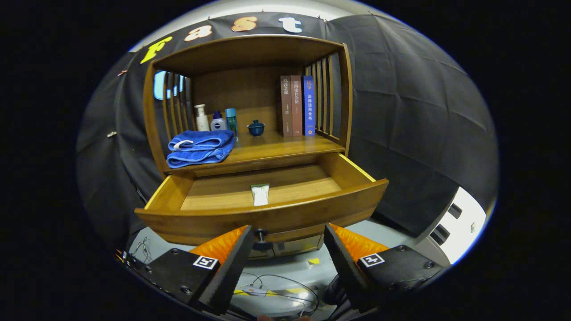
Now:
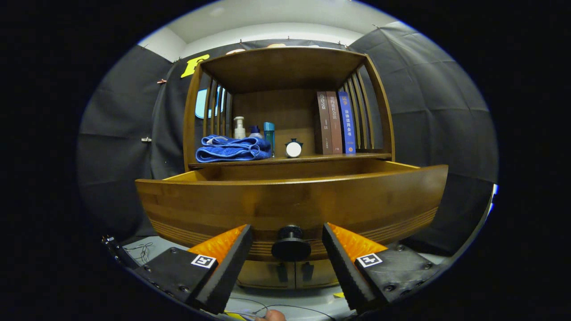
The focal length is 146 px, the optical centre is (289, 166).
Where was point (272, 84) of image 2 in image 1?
[233, 65]
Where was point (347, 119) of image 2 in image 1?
[309, 103]
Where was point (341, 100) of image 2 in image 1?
[305, 85]
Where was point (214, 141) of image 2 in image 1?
[180, 145]
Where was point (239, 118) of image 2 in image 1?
[200, 106]
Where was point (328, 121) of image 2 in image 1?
[290, 105]
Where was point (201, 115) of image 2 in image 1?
[160, 96]
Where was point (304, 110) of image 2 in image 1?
[266, 89]
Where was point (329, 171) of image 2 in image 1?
[288, 161]
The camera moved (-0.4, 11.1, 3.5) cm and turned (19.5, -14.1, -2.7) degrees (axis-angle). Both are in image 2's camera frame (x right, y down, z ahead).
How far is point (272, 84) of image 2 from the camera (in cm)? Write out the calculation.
Match in image 1: (233, 65)
Lens distortion: too large to triangulate
Depth by eye ≈ 54.1 cm
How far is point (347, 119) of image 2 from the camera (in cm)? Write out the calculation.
Match in image 1: (309, 103)
Lens distortion: too large to triangulate
Depth by eye ≈ 45.8 cm
